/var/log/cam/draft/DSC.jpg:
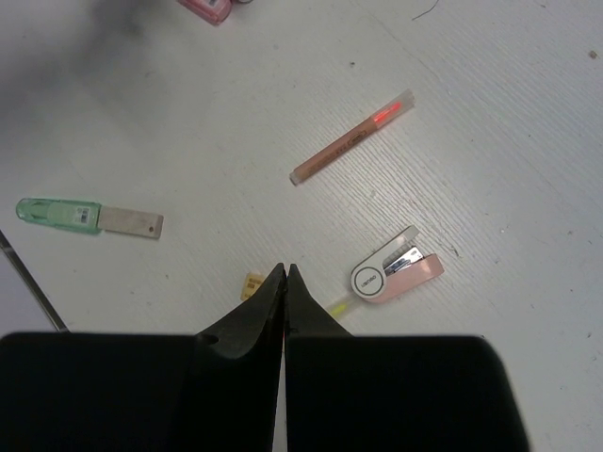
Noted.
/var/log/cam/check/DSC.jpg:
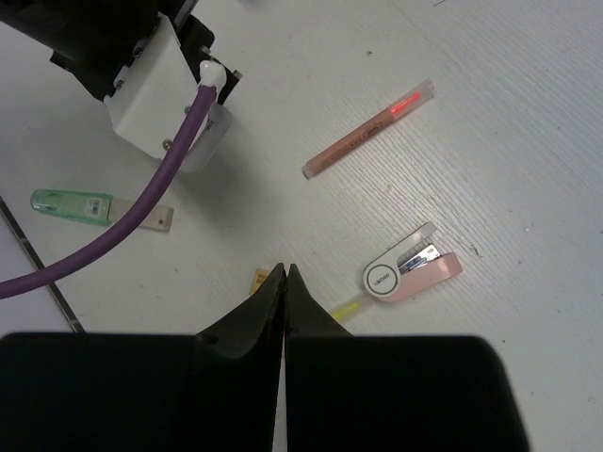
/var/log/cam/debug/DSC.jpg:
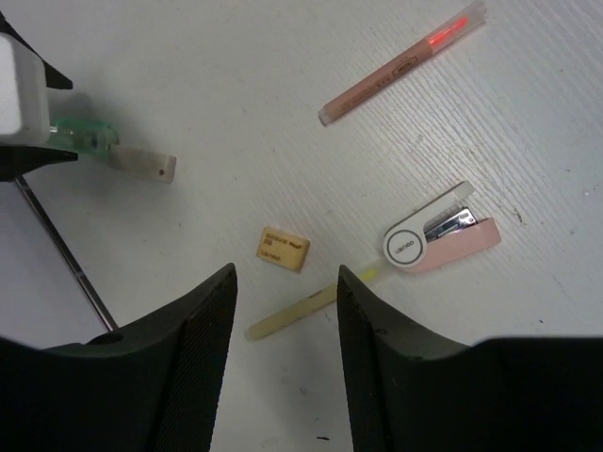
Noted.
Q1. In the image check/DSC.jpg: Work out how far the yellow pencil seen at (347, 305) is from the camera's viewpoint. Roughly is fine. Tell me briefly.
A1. About 28 cm from the camera.

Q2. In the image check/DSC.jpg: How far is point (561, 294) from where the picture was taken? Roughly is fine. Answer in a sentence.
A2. That's 26 cm.

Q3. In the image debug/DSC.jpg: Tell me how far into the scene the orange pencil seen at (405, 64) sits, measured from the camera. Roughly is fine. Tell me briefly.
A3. Approximately 24 cm.

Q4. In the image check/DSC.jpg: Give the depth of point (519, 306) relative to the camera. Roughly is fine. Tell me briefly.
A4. 26 cm from the camera.

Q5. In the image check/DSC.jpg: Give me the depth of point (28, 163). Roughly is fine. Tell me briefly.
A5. Looks like 35 cm.

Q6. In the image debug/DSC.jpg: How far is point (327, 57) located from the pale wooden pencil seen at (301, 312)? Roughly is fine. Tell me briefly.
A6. About 18 cm, straight-line.

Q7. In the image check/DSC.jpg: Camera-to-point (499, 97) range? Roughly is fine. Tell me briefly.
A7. 28 cm or so.

